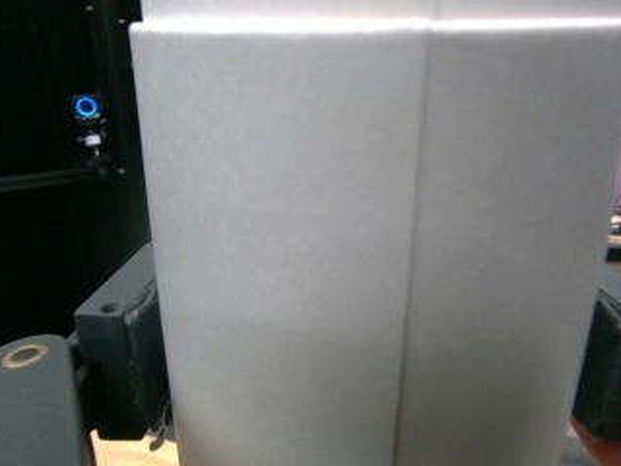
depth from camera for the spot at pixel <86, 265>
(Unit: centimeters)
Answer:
140.6 cm
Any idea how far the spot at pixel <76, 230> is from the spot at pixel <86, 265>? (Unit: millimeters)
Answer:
123 mm
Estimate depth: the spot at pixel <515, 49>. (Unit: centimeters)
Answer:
4.4 cm
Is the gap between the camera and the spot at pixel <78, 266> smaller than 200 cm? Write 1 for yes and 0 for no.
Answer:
1
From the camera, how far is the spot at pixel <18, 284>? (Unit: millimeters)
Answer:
1197 mm
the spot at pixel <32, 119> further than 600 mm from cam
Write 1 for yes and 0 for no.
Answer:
1
